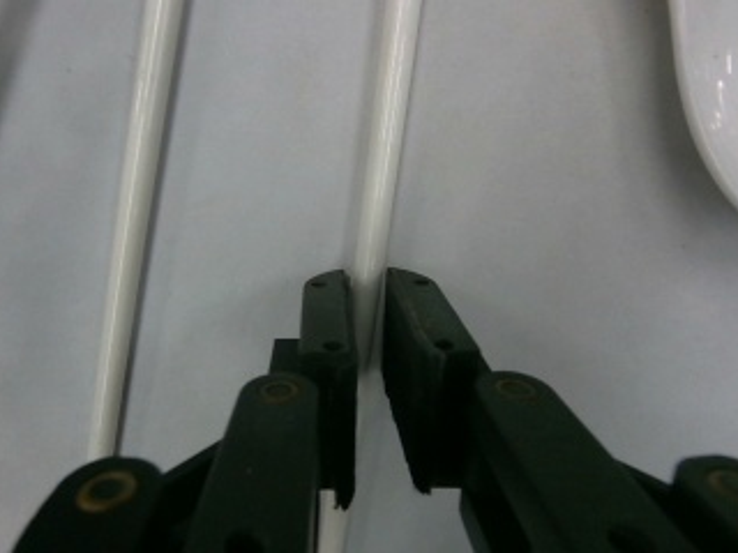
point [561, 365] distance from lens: 0.116 meters.
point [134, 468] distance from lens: 0.056 meters.
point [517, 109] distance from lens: 0.108 meters.
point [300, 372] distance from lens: 0.072 meters.
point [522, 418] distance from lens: 0.065 meters.
